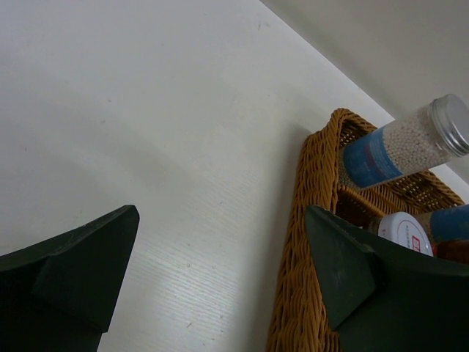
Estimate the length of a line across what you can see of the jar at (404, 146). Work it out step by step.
True size ≈ 5.7 cm
Opposite edges: (394, 120), (415, 173)
Size in pixels = √((415 - 394)² + (173 - 120)²) = 57 px
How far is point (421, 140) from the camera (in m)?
0.261
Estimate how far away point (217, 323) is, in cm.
23.3
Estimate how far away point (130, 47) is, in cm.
29.4
